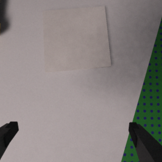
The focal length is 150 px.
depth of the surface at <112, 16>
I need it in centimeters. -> 24.0
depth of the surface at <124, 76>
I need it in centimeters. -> 22.4
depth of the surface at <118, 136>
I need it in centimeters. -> 21.1
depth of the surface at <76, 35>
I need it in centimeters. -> 23.6
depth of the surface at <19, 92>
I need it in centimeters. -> 23.4
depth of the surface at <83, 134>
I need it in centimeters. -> 21.6
